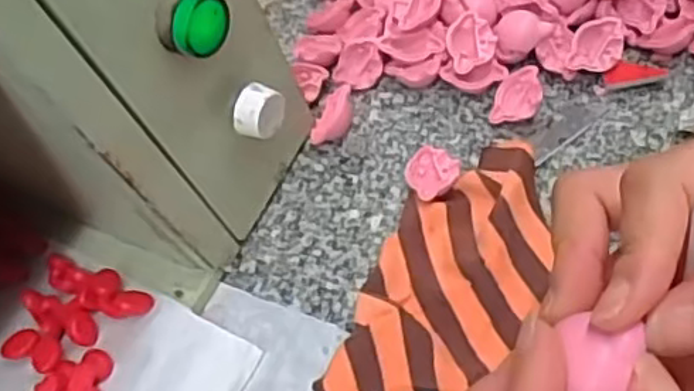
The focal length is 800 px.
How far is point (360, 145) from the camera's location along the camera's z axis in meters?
0.469

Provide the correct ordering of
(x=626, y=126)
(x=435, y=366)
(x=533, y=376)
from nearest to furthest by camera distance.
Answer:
1. (x=533, y=376)
2. (x=435, y=366)
3. (x=626, y=126)

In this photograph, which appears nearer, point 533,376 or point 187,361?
point 533,376

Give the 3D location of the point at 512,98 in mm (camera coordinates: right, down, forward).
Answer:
(95, -55, 447)

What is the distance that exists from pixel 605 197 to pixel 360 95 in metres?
0.273

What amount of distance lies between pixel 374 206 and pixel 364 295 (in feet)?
0.210

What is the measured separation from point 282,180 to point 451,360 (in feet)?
0.472

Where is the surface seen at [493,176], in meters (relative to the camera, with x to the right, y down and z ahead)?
(0.081, -0.010, 0.431)

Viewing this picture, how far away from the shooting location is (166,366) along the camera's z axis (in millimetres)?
415

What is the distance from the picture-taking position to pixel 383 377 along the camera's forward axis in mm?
384

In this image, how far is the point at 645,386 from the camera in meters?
0.183

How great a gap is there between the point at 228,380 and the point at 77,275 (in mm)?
96

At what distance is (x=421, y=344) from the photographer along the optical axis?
38.5 cm

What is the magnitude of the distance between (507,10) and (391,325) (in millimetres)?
202

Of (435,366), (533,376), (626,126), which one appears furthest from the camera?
(626,126)

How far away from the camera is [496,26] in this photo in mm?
465

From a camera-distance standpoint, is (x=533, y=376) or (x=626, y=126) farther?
(x=626, y=126)

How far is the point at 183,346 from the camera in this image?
1.373ft

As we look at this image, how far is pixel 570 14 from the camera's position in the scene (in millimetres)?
453

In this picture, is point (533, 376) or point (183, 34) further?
point (183, 34)

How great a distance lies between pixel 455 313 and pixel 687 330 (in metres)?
0.214

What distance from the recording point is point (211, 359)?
1.368ft

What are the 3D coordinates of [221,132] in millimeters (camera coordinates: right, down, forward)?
(-58, -31, 400)
